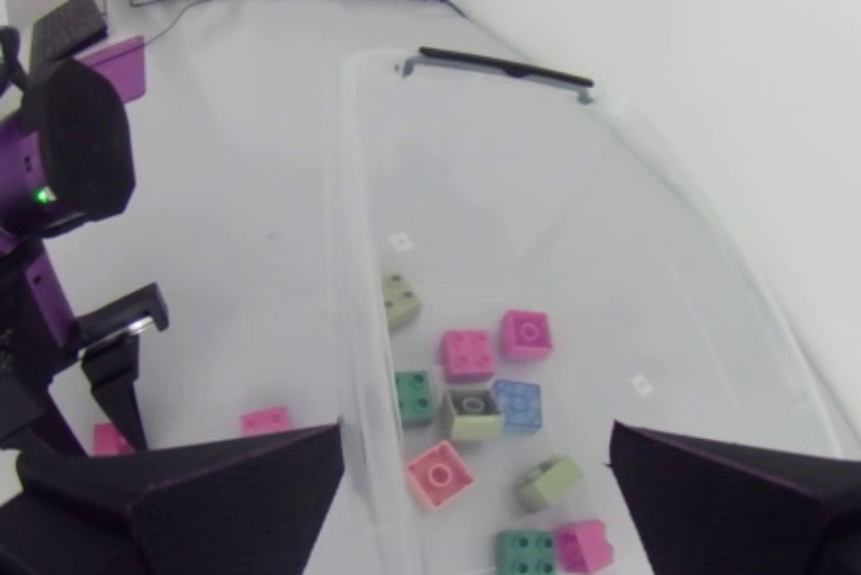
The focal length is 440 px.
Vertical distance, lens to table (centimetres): 28
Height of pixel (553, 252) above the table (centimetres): 0
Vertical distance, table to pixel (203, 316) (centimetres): 0
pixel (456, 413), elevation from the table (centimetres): 3
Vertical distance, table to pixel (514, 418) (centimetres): 2
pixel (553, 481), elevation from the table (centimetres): 2
